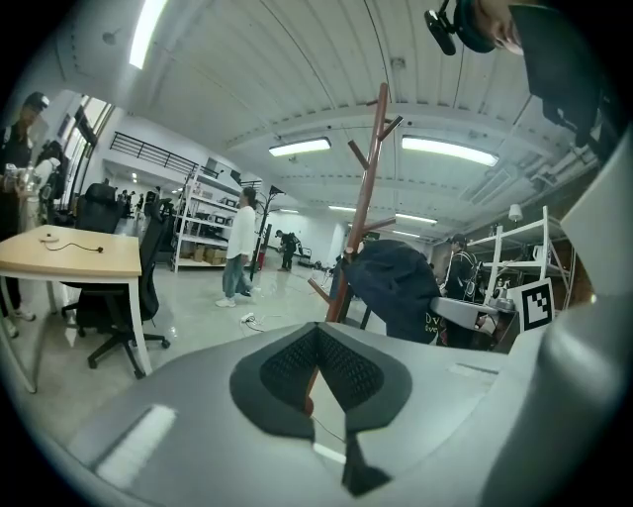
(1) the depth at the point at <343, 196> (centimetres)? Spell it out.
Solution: Four hundred seventy-four centimetres.
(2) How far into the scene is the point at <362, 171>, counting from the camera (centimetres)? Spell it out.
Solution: Three hundred two centimetres.
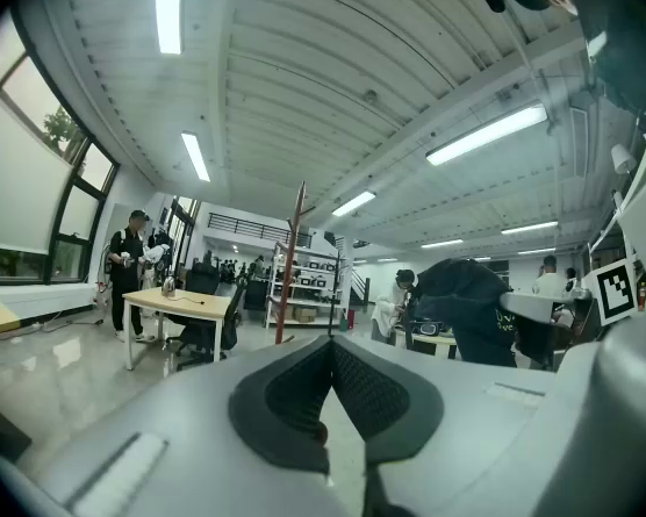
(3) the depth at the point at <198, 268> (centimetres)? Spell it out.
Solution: Two hundred twenty-seven centimetres.
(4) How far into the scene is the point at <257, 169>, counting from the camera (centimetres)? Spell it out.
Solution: Two hundred seventy-three centimetres.
